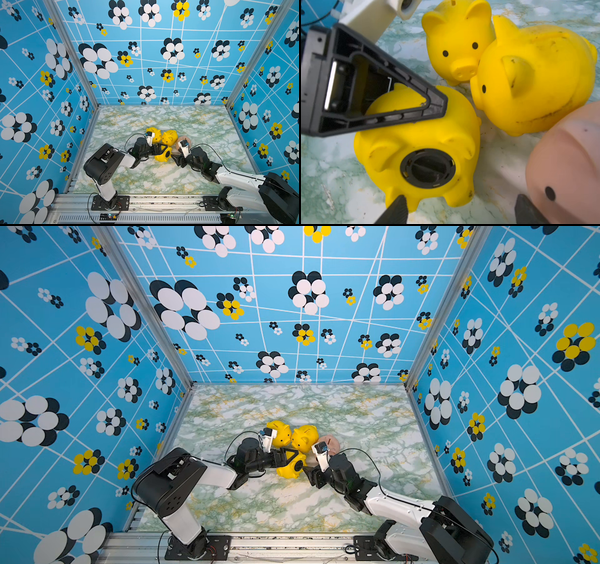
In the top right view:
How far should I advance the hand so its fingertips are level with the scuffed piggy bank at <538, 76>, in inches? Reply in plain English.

Measured along the approach axis, the fingertips are short of the scuffed piggy bank at <538, 76> by 2.8 inches.

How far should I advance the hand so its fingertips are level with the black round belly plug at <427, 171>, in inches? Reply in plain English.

Measured along the approach axis, the fingertips are short of the black round belly plug at <427, 171> by 1.3 inches.

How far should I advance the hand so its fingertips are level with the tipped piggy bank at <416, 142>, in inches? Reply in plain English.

Measured along the approach axis, the fingertips are short of the tipped piggy bank at <416, 142> by 1.3 inches.

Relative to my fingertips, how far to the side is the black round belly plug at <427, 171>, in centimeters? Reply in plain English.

Measured sideways from the fingers, the position of the black round belly plug at <427, 171> is 2.4 centimeters left.

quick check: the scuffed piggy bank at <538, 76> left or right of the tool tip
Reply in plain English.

The scuffed piggy bank at <538, 76> lies to the gripper's right.

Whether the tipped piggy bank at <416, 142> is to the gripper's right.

no

